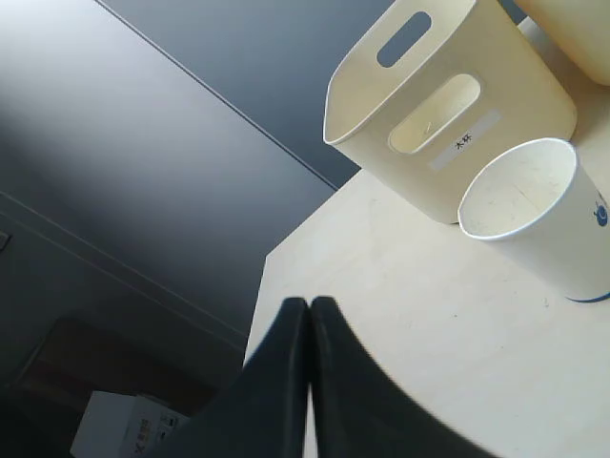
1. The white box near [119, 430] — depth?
1106 mm
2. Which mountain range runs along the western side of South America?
The Andes run along the western side of South America.
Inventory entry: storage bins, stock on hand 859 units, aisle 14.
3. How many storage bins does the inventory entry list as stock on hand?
The entry lists 859 units on hand.
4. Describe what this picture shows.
A tilted view shows a white cup and cream plastic bins with handle holes on a pale table, with a dark gripper at the bottom edge and a grey area behind.
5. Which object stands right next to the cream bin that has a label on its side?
A white cup
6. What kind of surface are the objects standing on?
They are standing on a plain, pale tabletop.
